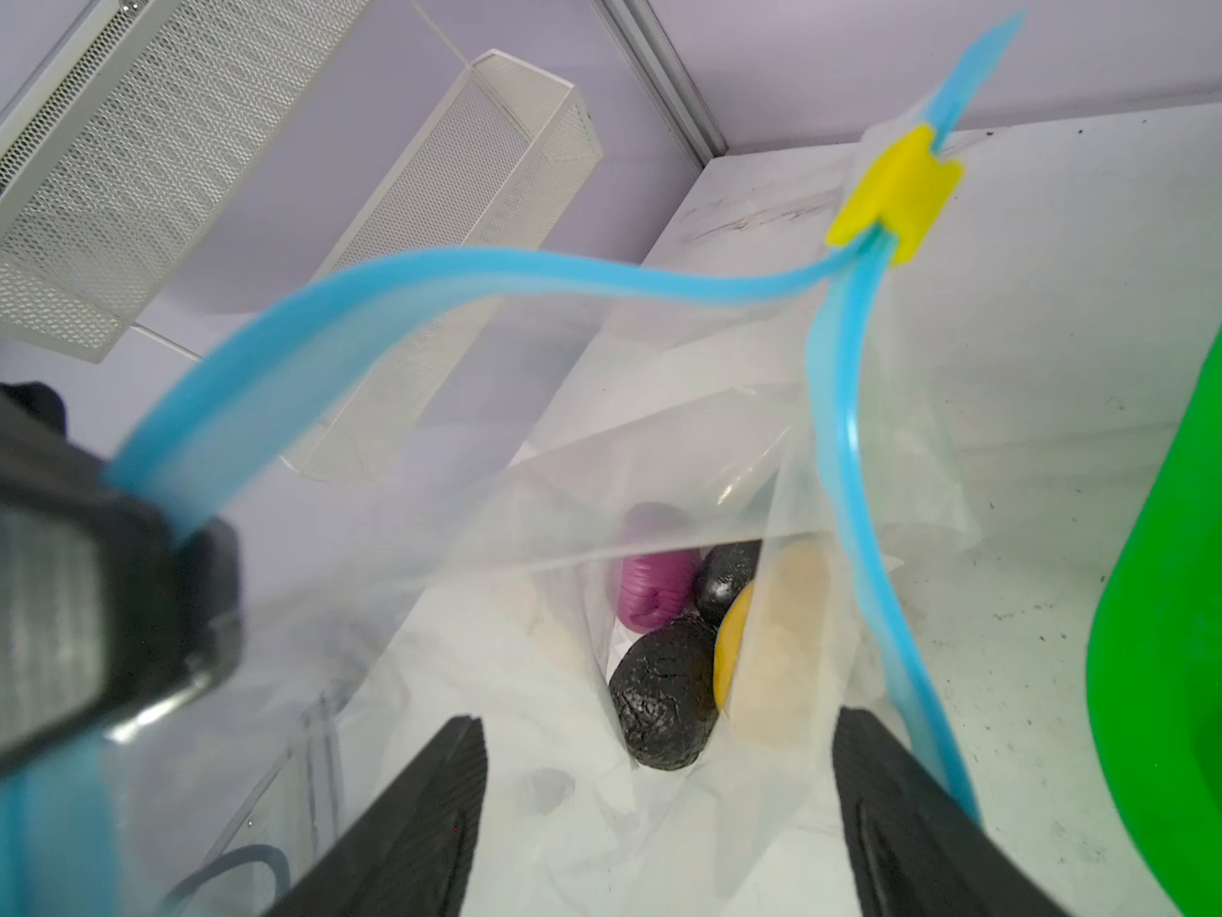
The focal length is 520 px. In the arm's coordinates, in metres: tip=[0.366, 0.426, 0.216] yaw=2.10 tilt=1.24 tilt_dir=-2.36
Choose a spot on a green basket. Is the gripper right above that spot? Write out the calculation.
Green basket: at (1209, 819)
Spot straight below the gripper: (647, 738)
Gap right in the picture ≈ 0.082 m
Gap up in the picture ≈ -0.011 m
Picture right, in the arm's axes = (cos(yaw), sin(yaw)) = (cos(2.10), sin(2.10)) = (-0.505, 0.863)
Picture up, in the arm's axes = (-sin(yaw), cos(yaw)) = (-0.863, -0.505)
Move = gap right × picture right + gap up × picture up = 0.082 × (-0.505, 0.863) + (-0.011) × (-0.863, -0.505) = (-0.032, 0.076) m
New position = tip + move = (0.366, 0.426) + (-0.032, 0.076) = (0.334, 0.502) m
Distance to move = √((-0.032)² + 0.076²) = 0.082 m
Lined up (within 0.02 m)? 0.082 ≥ 0.02, so no
